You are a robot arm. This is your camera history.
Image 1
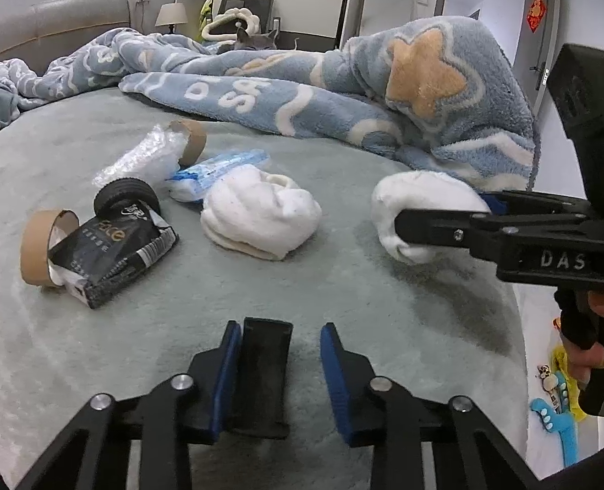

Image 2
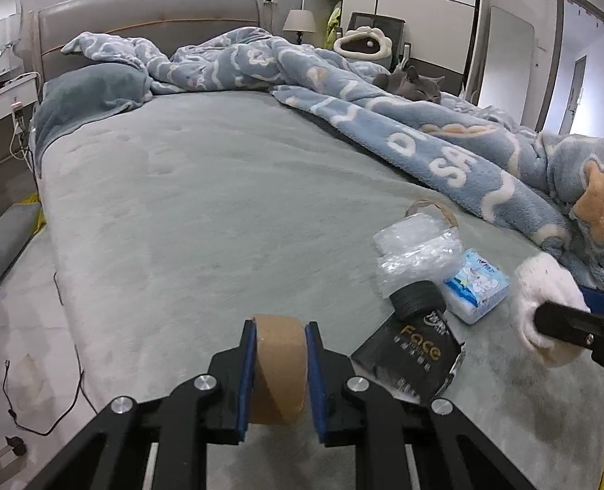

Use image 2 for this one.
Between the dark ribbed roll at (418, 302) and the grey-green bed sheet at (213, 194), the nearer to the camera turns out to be the dark ribbed roll.
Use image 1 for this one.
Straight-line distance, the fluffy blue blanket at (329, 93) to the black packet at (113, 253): 31.1 centimetres.
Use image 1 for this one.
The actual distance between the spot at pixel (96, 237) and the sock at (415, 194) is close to 18.1 centimetres.
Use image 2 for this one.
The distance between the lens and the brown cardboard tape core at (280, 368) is 10.0 centimetres.
